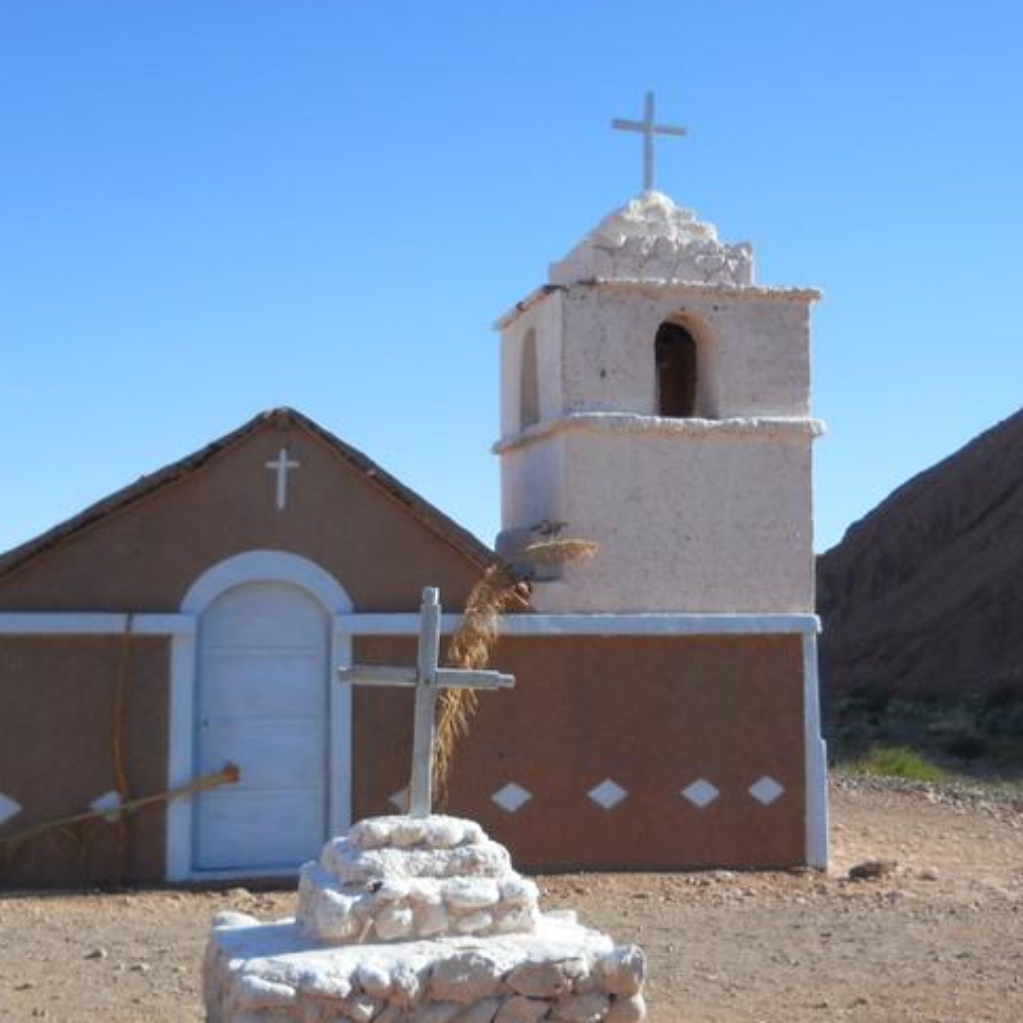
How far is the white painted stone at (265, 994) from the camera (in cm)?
729.3
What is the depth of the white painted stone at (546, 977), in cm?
760.9
